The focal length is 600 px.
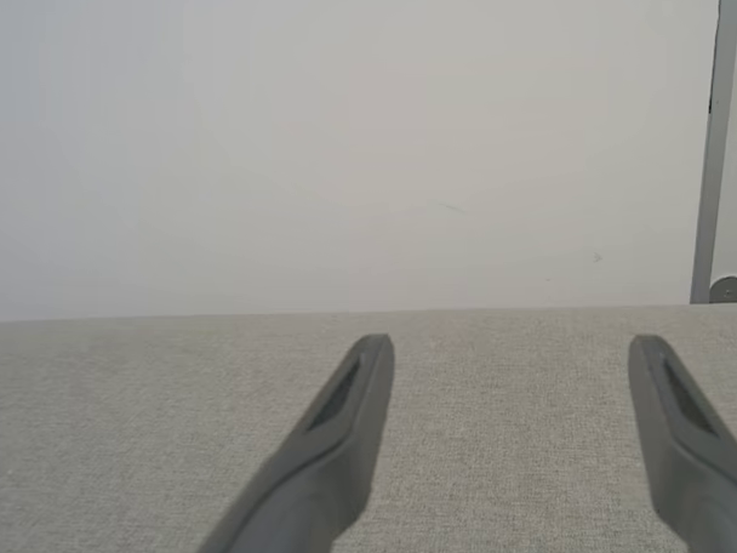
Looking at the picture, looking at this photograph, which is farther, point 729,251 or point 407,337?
point 729,251

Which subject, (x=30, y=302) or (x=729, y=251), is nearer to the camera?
(x=729, y=251)

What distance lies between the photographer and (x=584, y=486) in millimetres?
264

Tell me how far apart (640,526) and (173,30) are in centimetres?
55.0

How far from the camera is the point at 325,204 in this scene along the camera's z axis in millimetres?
621

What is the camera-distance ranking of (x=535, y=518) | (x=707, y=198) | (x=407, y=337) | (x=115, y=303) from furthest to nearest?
(x=115, y=303) → (x=707, y=198) → (x=407, y=337) → (x=535, y=518)

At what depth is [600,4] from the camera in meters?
0.47

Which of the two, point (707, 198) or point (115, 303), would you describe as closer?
point (707, 198)

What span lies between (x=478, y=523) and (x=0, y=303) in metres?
0.68

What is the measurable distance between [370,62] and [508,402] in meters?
0.35

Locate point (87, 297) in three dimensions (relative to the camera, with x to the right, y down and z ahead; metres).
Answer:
(-0.302, 0.022, 0.739)

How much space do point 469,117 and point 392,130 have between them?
7.5cm

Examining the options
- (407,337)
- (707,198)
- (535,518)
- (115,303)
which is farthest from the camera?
(115,303)

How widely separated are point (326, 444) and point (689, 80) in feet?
1.72

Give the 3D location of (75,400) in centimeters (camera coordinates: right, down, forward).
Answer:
(-17.4, 7.5, 41.3)

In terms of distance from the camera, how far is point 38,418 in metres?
0.40

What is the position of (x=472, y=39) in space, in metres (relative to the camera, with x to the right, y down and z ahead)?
(0.090, -0.210, 0.515)

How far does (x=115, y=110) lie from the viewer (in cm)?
62.4

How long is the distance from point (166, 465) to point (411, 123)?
357 mm

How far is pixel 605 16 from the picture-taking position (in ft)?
1.57

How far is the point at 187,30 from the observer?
572 millimetres

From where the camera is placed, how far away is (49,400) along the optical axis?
419mm

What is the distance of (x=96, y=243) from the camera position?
2.298ft
